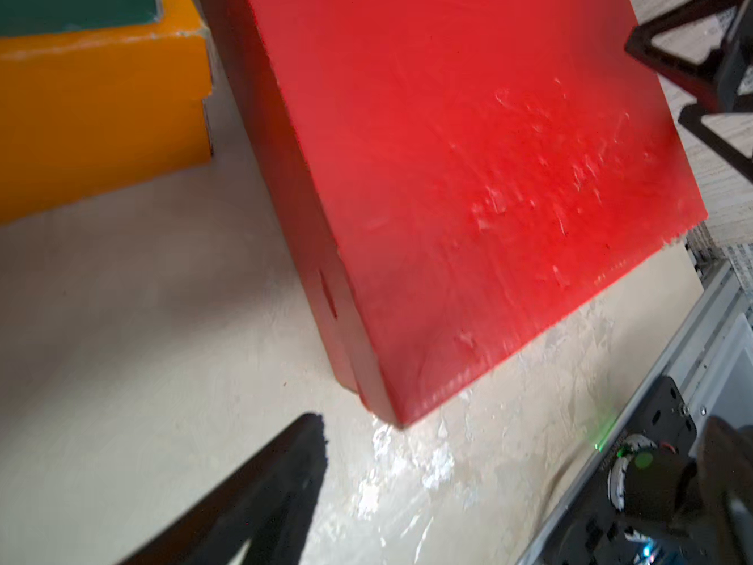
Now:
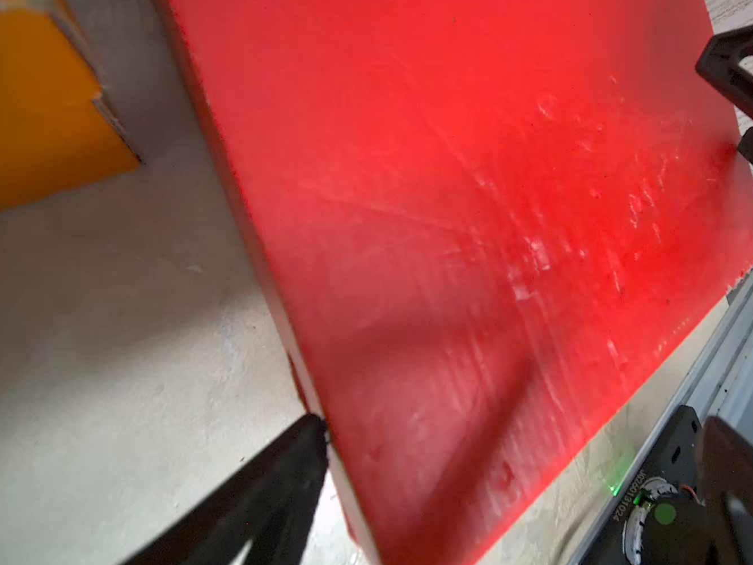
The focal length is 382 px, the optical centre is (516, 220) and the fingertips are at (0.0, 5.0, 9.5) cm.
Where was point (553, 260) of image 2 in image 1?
[509, 205]
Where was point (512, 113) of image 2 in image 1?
[477, 102]
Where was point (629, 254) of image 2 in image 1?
[573, 208]
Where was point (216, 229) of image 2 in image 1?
[264, 207]
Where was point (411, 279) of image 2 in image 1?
[403, 203]
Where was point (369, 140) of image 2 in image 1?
[377, 117]
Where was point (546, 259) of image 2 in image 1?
[503, 203]
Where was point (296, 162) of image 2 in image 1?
[332, 126]
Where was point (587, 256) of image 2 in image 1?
[536, 205]
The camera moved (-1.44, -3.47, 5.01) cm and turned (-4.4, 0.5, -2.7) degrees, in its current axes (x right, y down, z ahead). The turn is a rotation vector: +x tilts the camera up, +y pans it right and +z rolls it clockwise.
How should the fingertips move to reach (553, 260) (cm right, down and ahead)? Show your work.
Same point in image 1: (509, 205)
Lens distortion: small
Without the rotation = (509, 205) rotated by (4.4, -0.5, 2.7) degrees = (507, 175)
Parallax in y = 175 − 260 = -85 px
Pixels from centre = 175 − 220 = -45 px
Depth = (focal length × move down − pixels from centre × move ahead) / parallax = (382 × (-3.47) − (-45) × 5.01) / (-85) = (-1325.54 − (-225.45)) / (-85) = -1100.09 / (-85) = 12.9 cm
Right of the camera = (x − centre x) × depth / focal length = (553 − 516) × 12.9 / 382 = 1.2 cm
Down from the camera = (y − centre y) × depth / focal length = (260 − 220) × 12.9 / 382 = 1.4 cm
From the fingertips = (right, down, depth) − fingertips = (1.2, 1.4, 12.9) − (0.0, 5.0, 9.5) = (1.2, -3.6, 3.4) cm
Would closing now pinch that exact spot? no
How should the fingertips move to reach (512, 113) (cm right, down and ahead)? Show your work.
Same point in image 1: (477, 102)
Lens distortion: small, but non-square pixels can throw off triangulation
Depth ≈ 12.3 cm
Right of the camera ≈ -0.1 cm
Down from the camera ≈ -3.2 cm
From the fingertips = (right, down, depth) − fingertips = (-0.1, -3.2, 12.3) − (0.0, 5.0, 9.5) = (-0.1, -8.2, 2.8) cm
Would closing now pinch that exact spot? no
